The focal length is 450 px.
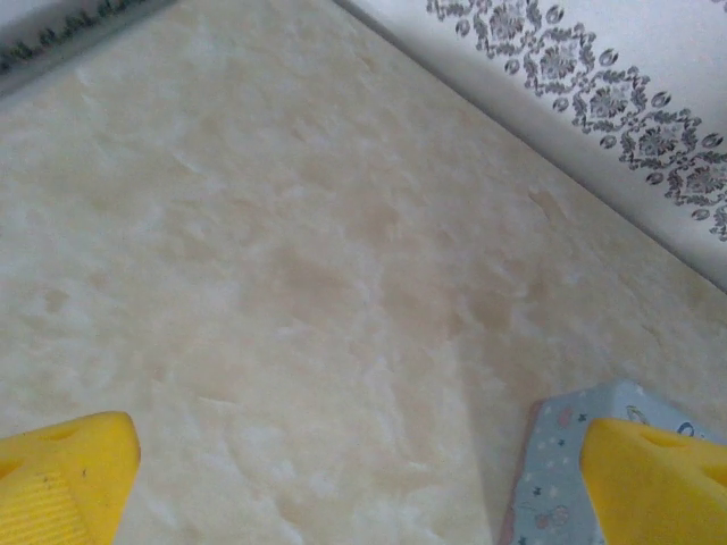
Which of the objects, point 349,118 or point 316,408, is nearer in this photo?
point 316,408

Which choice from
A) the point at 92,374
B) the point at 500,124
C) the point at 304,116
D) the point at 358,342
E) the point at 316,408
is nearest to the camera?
the point at 92,374

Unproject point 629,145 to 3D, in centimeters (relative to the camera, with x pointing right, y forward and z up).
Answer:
(26.3, 42.5, 12.5)

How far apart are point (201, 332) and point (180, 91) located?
0.188 m

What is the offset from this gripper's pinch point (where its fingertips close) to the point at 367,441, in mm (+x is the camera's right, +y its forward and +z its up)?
(6, 185, -69)

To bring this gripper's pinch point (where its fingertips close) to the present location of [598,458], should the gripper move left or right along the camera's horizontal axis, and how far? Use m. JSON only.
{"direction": "right", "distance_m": 0.048}

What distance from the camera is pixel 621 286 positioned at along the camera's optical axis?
420mm

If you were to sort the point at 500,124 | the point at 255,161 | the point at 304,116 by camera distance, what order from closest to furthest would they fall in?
the point at 255,161 < the point at 304,116 < the point at 500,124

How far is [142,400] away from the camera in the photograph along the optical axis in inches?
9.61

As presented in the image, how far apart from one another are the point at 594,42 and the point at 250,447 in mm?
418

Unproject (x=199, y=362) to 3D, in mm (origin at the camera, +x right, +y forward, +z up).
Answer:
(-92, 263, -51)

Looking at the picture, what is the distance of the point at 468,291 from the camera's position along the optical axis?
35.3 centimetres

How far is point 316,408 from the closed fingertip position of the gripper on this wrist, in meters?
0.190

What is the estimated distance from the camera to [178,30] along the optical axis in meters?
0.357

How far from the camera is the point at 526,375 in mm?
341

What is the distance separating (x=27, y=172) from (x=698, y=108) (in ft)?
1.674

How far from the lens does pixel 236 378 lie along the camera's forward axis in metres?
0.266

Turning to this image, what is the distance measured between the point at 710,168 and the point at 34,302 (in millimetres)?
540

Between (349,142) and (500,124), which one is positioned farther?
(500,124)

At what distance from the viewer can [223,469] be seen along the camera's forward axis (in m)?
0.245

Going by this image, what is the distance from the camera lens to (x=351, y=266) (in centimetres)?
32.5

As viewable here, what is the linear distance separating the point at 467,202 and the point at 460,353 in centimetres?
13.8

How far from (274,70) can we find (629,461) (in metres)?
0.379

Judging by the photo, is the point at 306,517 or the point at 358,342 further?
the point at 358,342

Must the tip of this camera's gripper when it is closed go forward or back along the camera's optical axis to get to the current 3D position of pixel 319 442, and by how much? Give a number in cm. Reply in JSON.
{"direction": "forward", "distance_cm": 17.4}

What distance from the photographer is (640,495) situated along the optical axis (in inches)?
3.03

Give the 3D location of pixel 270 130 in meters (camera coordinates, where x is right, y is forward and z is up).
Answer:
(-0.067, 0.349, 0.114)
